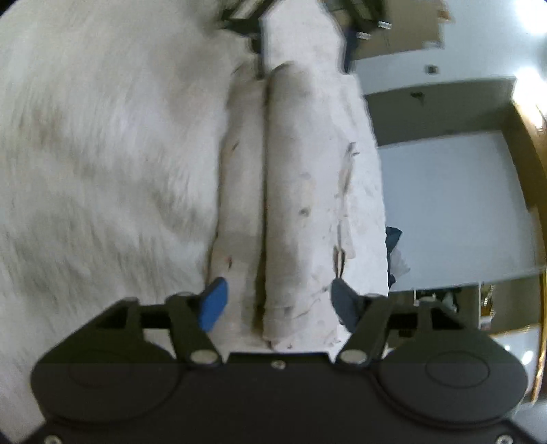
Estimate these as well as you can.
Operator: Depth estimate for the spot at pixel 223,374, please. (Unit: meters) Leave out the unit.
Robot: 0.051
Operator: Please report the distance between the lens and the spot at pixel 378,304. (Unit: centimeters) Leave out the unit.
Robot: 8.8
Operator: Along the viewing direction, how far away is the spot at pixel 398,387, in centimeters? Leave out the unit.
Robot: 4.4
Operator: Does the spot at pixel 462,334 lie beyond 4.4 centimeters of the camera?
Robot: Yes
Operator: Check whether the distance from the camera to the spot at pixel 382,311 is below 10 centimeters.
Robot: Yes
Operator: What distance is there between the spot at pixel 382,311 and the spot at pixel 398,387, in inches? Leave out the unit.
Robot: 1.6
